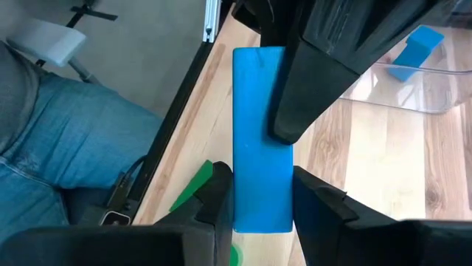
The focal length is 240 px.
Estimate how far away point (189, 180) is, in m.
0.302
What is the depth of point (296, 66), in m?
0.087
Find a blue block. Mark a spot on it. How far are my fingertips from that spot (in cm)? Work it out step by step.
Where the fingertips would meet: at (263, 175), depth ≈ 10.9 cm
Blue block: at (262, 157), depth ≈ 9.8 cm
Forward = object depth - fingertip depth = 9.8 - 10.9 = -1.1 cm
Right of the fingertips ≈ -0.1 cm
Down from the fingertips ≈ -0.9 cm
Total distance = √(forward² + right² + down²) = √((-1.1)² + (-0.1)² + (-0.9)²) = 1.4 cm
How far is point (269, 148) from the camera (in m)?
0.098
